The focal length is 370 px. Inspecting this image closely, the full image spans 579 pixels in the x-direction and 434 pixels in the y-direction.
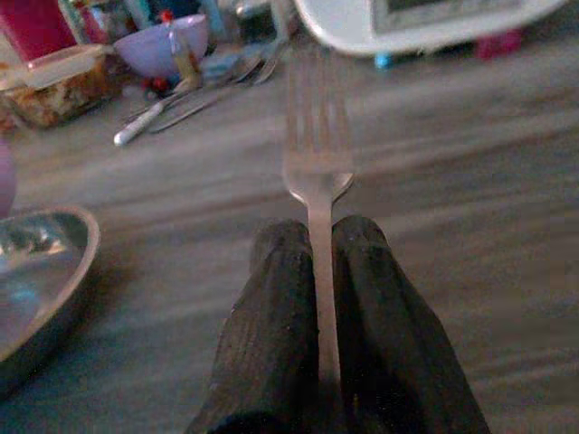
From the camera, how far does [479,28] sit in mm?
296

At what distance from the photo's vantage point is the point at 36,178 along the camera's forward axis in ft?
1.083

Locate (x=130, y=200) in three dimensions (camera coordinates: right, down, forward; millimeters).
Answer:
(-107, -8, 250)

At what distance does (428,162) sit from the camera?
0.200m

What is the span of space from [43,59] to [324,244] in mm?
571

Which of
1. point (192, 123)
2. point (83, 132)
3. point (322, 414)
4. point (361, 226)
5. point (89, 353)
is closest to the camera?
point (322, 414)

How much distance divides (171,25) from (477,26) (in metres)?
0.430

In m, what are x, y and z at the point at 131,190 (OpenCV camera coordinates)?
(-0.113, -0.015, 0.263)

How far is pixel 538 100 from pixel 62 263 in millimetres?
294

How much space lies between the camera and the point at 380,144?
22.9 centimetres

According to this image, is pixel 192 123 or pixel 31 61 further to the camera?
pixel 31 61

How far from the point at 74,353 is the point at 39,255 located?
7.7 centimetres

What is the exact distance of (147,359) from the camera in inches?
5.53

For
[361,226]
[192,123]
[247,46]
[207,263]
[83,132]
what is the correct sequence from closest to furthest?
[361,226] < [207,263] < [192,123] < [83,132] < [247,46]

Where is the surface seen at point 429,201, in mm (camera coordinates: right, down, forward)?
(68, -5, 174)

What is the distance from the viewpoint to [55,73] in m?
0.420

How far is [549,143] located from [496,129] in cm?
3.0

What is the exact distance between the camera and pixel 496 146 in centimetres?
19.7

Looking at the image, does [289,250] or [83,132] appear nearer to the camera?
[289,250]

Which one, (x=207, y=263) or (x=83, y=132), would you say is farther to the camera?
(x=83, y=132)

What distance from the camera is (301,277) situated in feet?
0.234

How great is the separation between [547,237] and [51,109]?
512 millimetres

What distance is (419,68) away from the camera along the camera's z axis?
31.7cm
